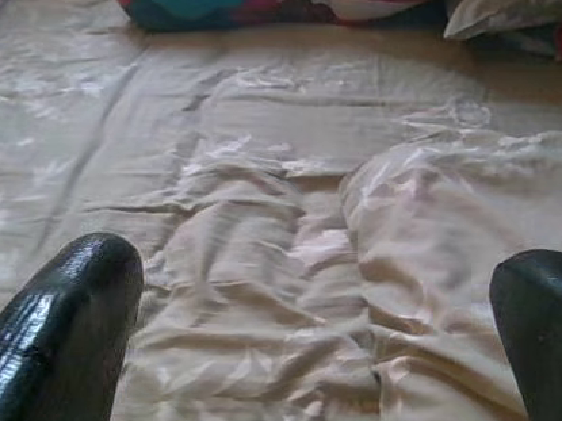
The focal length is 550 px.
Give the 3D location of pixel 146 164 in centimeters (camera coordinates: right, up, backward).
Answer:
(-18.5, 6.3, -75.0)

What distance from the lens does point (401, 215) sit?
0.519 meters

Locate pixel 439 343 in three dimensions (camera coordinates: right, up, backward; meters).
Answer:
(0.116, -0.098, -0.393)

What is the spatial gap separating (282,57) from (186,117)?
23.3 cm

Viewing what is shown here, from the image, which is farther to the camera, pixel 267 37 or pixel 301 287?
pixel 267 37

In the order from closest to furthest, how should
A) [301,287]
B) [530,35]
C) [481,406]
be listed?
[481,406] → [301,287] → [530,35]

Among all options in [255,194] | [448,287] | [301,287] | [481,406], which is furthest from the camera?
[255,194]

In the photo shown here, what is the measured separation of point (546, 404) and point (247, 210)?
0.593 m

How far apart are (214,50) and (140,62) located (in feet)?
0.442

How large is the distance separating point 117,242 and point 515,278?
70mm

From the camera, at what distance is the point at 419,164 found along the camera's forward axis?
1.845ft

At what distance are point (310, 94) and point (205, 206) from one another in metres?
0.303

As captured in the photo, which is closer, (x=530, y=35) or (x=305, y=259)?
(x=305, y=259)

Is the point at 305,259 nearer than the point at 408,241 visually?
No

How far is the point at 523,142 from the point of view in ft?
1.851

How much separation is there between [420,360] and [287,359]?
142mm

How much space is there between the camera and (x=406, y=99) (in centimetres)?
85.6

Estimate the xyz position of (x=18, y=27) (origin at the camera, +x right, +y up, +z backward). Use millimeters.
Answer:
(-526, 365, -1097)

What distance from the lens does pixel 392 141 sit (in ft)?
2.561

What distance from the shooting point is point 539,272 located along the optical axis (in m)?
0.087

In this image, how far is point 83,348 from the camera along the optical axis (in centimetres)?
7.3

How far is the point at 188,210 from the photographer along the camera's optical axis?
67.3 cm

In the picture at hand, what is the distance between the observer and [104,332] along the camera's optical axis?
0.269 ft
